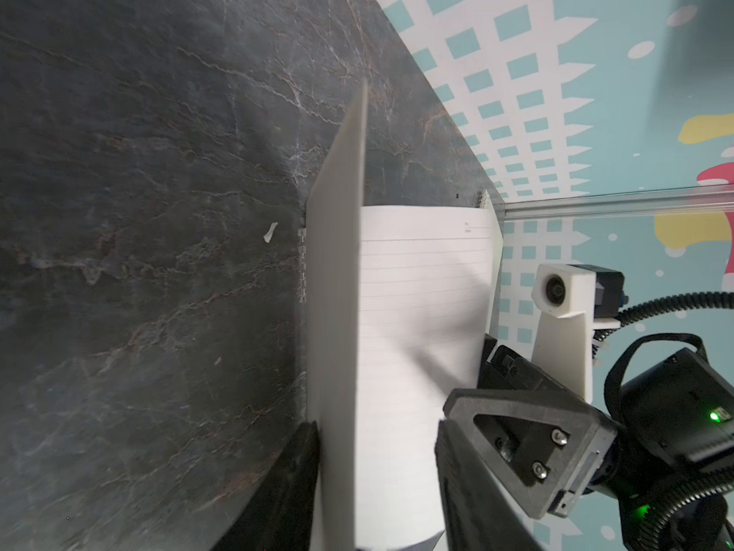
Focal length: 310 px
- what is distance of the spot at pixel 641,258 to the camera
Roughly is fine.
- 23in.
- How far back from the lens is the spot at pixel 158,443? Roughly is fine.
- 5in.
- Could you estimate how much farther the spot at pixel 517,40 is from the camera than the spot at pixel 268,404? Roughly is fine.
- 5in.
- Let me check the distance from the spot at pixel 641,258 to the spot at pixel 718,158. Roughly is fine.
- 8in.
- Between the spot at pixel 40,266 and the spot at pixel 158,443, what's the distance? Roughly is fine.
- 3in.
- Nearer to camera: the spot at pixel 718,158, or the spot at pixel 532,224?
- The spot at pixel 718,158.
